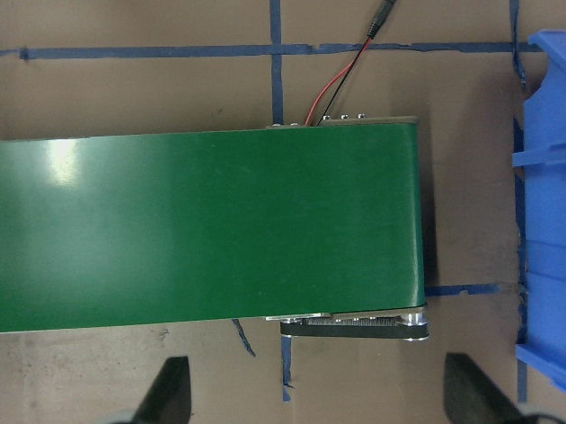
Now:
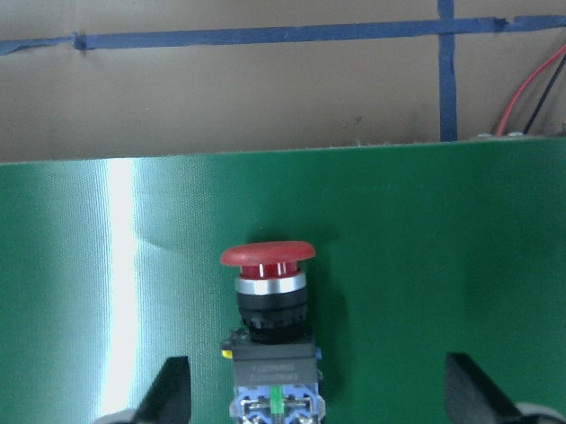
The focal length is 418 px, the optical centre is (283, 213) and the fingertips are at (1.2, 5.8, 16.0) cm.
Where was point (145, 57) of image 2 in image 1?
[71, 65]
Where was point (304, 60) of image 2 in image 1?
[182, 70]
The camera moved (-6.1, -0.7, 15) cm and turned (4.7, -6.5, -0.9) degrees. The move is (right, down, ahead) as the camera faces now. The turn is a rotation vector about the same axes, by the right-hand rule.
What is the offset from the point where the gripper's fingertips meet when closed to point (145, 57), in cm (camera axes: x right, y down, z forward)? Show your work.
Same point in image 1: (71, 65)
Lens distortion: small
Without the rotation = (71, 65) rotated by (-4.7, 6.5, 0.9) degrees = (134, 106)
Parallax in y = 106 − 57 = 49 px
Pixels from centre = 106 − 213 = -107 px
Depth = (focal length × move down − pixels from centre × move ahead) / parallax = (418 × (-0.7) − (-107) × 15) / 49 = (-292.6 − (-1605)) / 49 = 1312.4 / 49 = 26.8 cm
Right of the camera = (x − centre x) × depth / focal length = (145 − 283) × 26.8 / 418 = -8.8 cm
Down from the camera = (y − centre y) × depth / focal length = (57 − 213) × 26.8 / 418 = -10.0 cm
From the fingertips = (right, down, depth) − fingertips = (-8.8, -10.0, 26.8) − (1.2, 5.8, 16.0) = (-10.0, -15.8, 10.8) cm
Between the fingers? no
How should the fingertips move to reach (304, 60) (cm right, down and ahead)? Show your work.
Same point in image 1: (182, 70)
Lens distortion: small
Without the rotation = (182, 70) rotated by (-4.7, 6.5, 0.9) degrees = (235, 109)
Parallax in x = 235 − 304 = -69 px
Pixels from centre = 235 − 283 = -48 px
Depth = (focal length × move right − pixels from centre × move ahead) / parallax = (418 × (-6.1) − (-48) × 15) / (-69) = (-2549.8 − (-720)) / (-69) = -1829.8 / (-69) = 26.5 cm
Right of the camera = (x − centre x) × depth / focal length = (304 − 283) × 26.5 / 418 = 1.3 cm
Down from the camera = (y − centre y) × depth / focal length = (60 − 213) × 26.5 / 418 = -9.7 cm
From the fingertips = (right, down, depth) − fingertips = (1.3, -9.7, 26.5) − (1.2, 5.8, 16.0) = (0.1, -15.5, 10.5) cm
Between the fingers? no
